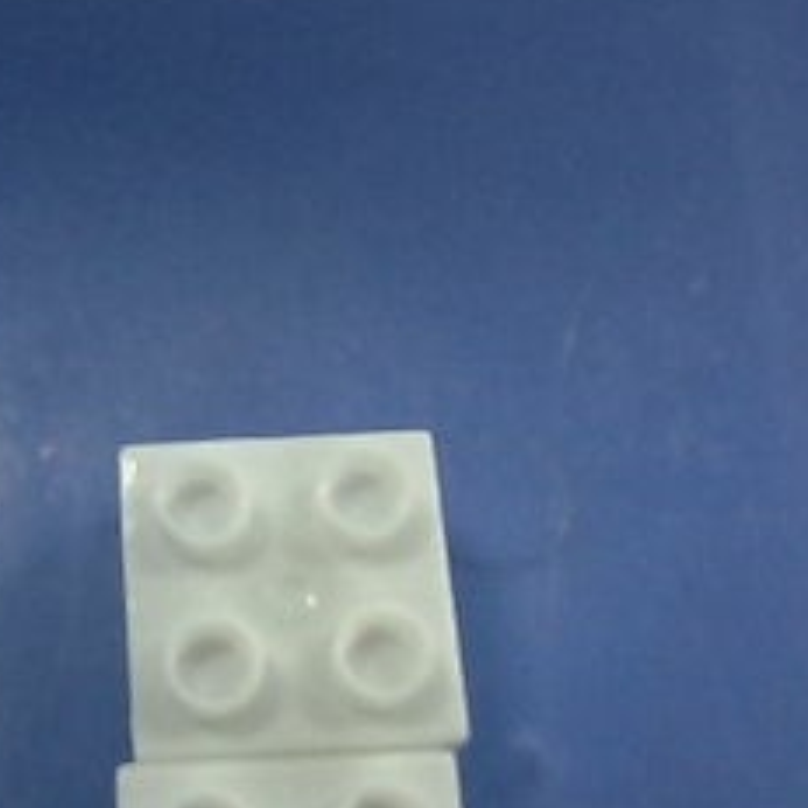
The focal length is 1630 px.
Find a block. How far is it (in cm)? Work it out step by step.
Location: (292, 627)
Edges: (126, 604), (451, 588)
Apparent size = √((451 - 126)² + (604 - 588)²) = 325 px
Real size ≈ 3.2 cm
Depth = focal length · real size / apparent size = 1630 · 3.2 / 325 = 16.0 cm
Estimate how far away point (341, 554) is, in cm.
16.0
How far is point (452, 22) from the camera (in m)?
0.209
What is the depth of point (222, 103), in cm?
20.4
